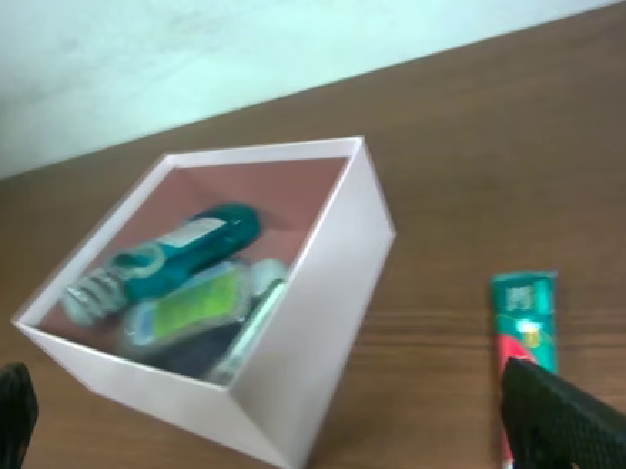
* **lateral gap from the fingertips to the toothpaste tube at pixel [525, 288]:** 15.4 cm right
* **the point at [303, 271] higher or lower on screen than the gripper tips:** higher
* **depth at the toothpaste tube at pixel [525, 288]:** 26.5 cm
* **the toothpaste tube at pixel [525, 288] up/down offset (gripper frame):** 7.6 cm down
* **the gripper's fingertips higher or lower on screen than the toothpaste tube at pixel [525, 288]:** lower
